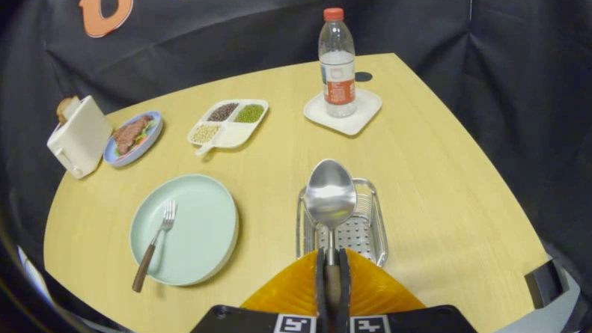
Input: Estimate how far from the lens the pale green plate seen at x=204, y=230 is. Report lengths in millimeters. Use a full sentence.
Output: The pale green plate seen at x=204, y=230 appears at a camera distance of 326 mm.
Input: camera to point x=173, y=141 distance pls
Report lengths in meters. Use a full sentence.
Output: In camera coordinates, point x=173, y=141 has a depth of 0.526 m.
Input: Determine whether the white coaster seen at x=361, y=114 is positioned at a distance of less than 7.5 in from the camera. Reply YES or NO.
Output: NO
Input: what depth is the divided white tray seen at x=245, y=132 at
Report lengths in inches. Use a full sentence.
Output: The depth of the divided white tray seen at x=245, y=132 is 18.4 in.
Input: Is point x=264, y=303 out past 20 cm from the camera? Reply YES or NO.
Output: NO
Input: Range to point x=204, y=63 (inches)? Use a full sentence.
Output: The range from the camera to point x=204, y=63 is 30.1 in.
